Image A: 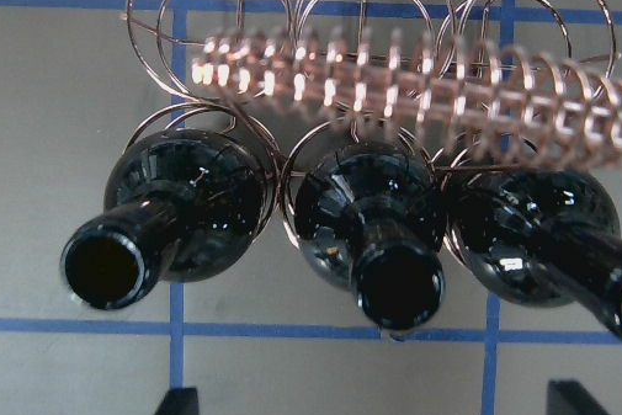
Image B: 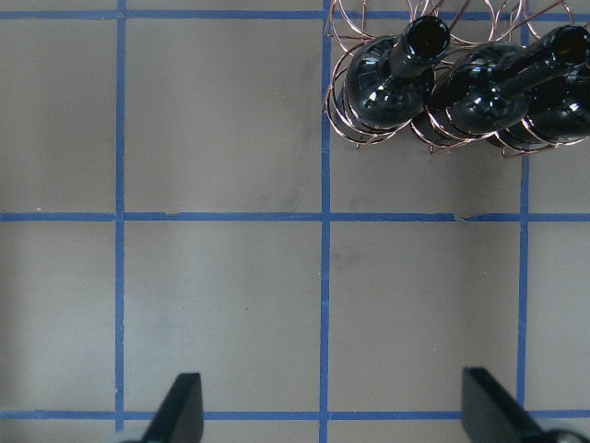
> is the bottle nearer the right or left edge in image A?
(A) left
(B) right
(A)
